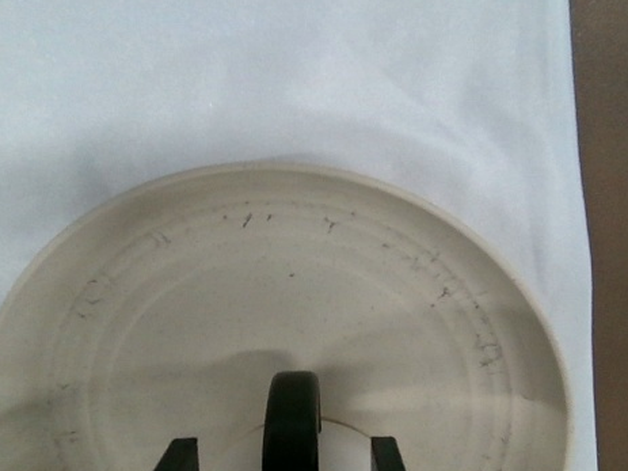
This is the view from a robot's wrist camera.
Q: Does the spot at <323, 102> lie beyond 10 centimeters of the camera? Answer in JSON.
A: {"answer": true}
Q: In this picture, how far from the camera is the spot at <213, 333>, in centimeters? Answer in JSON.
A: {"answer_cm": 21.3}
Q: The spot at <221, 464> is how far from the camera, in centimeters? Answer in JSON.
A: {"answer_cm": 20.6}
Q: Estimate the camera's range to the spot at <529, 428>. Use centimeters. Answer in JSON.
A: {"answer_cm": 21.1}
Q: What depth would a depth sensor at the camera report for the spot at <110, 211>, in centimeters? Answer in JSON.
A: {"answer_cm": 19.7}
